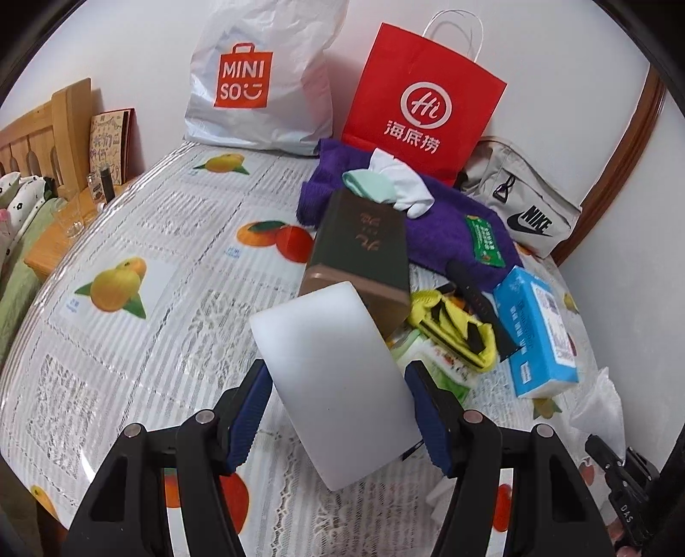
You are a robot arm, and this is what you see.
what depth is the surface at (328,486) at 0.09 m
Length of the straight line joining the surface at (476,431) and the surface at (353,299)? 0.07 m
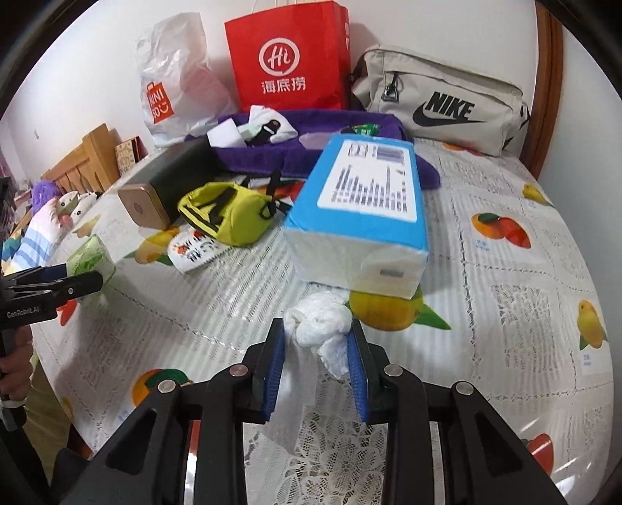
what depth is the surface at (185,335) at 0.16 m
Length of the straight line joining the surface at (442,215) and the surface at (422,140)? 0.24 m
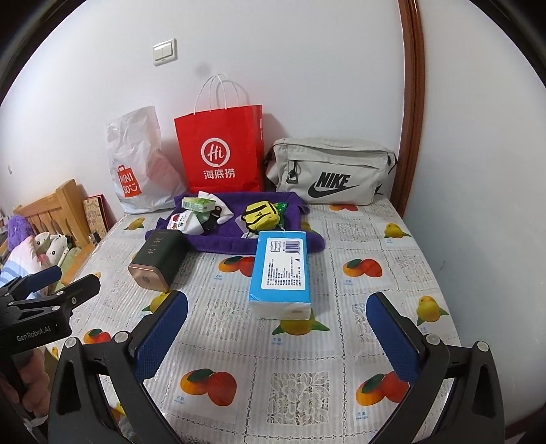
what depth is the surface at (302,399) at 0.21 m
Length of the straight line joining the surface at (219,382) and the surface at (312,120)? 0.69 m
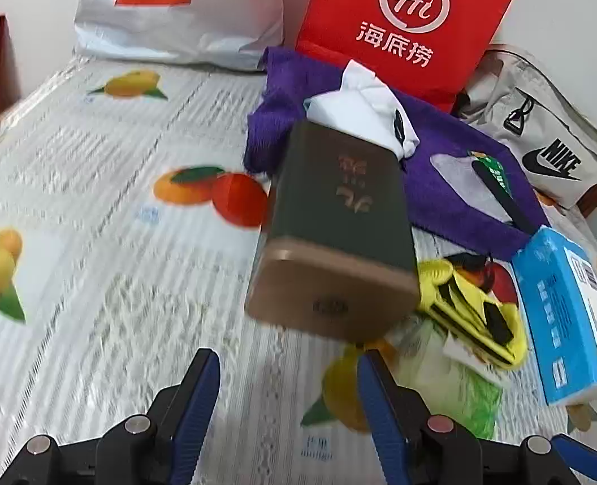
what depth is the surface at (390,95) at 0.35 m
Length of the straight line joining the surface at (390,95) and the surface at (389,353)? 0.27 m
